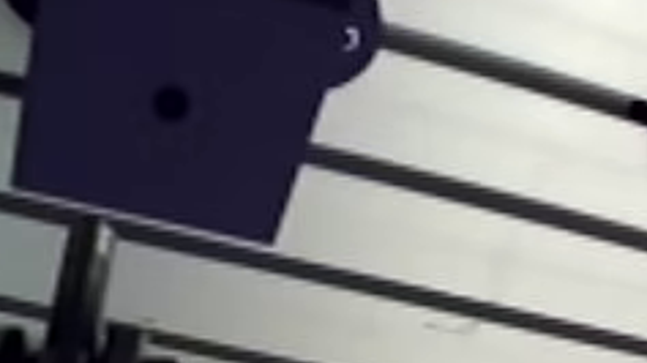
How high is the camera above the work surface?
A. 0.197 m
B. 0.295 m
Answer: B
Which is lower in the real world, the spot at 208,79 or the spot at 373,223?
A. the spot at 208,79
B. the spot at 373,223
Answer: B
